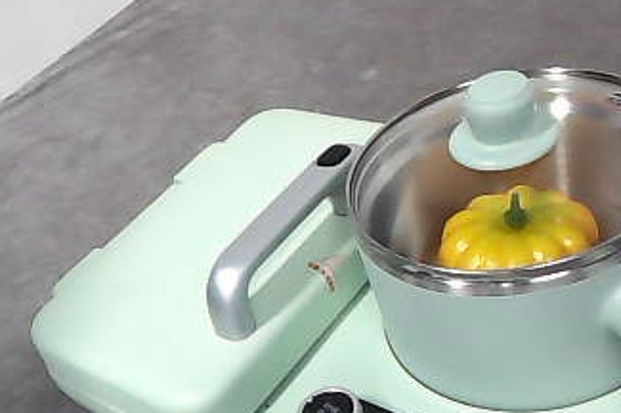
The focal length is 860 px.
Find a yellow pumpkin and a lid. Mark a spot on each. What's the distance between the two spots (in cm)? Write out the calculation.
Yellow pumpkin: at (522, 224), depth ≈ 43.0 cm
Lid: at (591, 136), depth ≈ 42.7 cm
Offset in the image plane ≈ 5.4 cm
Depth offset = 43.0 - 42.7 = 0.3 cm
Total distance = √(offset in the image plane² + depth offset²) = √(5.4² + 0.3²) = 5.4 cm
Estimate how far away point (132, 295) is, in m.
0.517
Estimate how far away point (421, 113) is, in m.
0.449
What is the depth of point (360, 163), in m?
0.438
